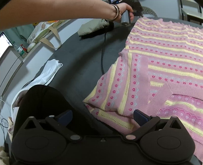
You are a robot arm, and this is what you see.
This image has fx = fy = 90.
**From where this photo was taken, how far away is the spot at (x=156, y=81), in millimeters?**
189 mm or so.

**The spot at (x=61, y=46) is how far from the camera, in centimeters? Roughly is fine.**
Its depth is about 62 cm.

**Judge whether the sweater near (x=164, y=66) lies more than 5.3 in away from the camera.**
Yes

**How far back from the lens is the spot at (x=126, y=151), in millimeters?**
Around 45 mm.

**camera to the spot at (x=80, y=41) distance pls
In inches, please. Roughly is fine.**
20 in, roughly.

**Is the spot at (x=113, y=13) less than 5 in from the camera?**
No

